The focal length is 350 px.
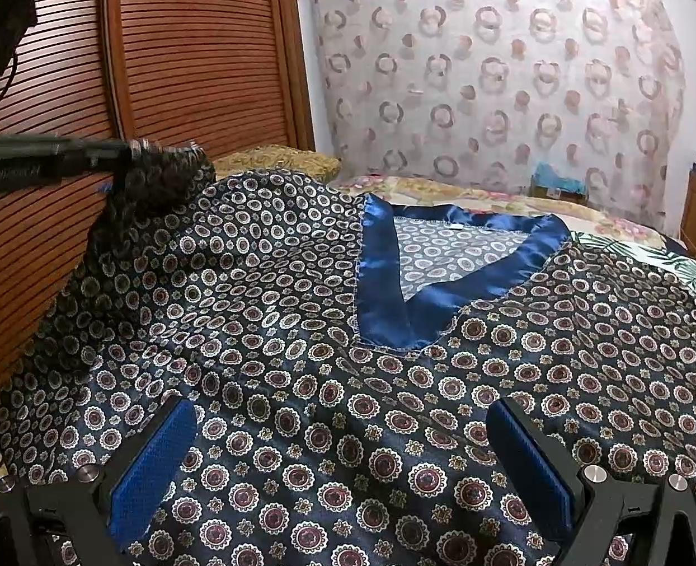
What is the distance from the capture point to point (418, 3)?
1631 mm

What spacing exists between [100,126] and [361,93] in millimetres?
1774

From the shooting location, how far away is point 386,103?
203.3 centimetres

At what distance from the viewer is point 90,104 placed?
626 millimetres

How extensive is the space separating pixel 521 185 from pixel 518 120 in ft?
1.296

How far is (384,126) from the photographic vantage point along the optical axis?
2.108 m

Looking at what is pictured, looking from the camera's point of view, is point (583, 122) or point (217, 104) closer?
point (217, 104)

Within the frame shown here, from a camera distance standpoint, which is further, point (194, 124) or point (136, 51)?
point (194, 124)

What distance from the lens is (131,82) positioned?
685 millimetres

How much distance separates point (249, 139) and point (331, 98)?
1.278m

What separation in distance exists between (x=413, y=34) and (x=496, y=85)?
0.591 metres

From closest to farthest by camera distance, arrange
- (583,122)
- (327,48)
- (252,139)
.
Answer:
(252,139) < (583,122) < (327,48)

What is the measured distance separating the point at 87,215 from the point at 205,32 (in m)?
0.664

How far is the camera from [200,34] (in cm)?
81.7

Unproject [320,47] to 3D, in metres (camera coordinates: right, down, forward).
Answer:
(-0.180, -1.627, 2.026)

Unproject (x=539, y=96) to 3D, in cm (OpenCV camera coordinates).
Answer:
(110.9, -109.2, 160.7)

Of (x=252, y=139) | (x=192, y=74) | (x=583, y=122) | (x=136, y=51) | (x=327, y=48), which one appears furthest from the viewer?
(x=327, y=48)

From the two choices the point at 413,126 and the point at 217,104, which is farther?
the point at 413,126

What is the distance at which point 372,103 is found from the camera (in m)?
2.069

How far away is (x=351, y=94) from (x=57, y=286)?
204.6 cm

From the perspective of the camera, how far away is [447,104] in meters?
1.880

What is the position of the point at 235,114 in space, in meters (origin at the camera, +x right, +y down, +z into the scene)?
(-0.380, -0.582, 1.066)

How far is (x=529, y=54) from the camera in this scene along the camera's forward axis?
4.963 ft
